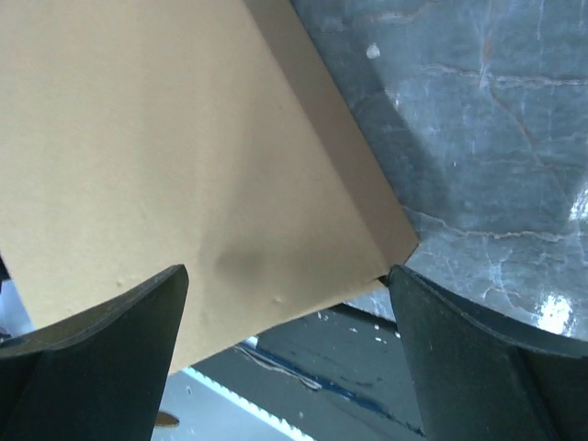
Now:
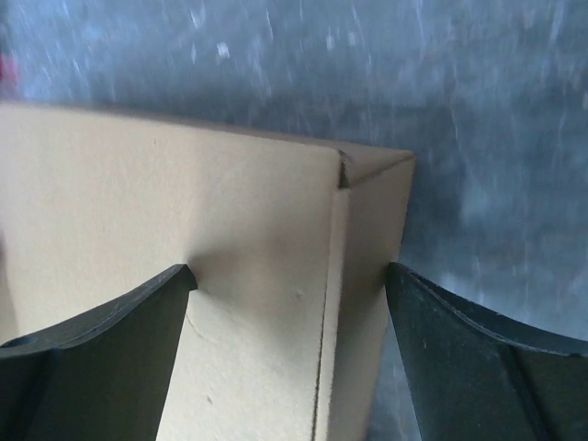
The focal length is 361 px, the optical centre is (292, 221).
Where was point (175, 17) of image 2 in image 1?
out of view
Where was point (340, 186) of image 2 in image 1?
moved
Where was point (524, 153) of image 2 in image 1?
out of view
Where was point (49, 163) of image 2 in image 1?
out of view
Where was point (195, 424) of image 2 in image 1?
out of view
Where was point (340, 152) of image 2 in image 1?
moved
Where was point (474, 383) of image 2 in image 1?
on the gripper
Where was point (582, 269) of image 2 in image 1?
out of view
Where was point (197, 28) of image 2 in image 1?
out of view
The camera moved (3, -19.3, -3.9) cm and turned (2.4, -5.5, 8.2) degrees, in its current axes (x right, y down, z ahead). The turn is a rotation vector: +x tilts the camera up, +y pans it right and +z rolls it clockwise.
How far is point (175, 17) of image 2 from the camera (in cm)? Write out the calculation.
Match in image 1: out of view, so can't triangulate
Depth ≈ 19.9 cm
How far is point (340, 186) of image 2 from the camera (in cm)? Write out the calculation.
Match in image 1: it moved, so can't triangulate
Depth ≈ 10.3 cm
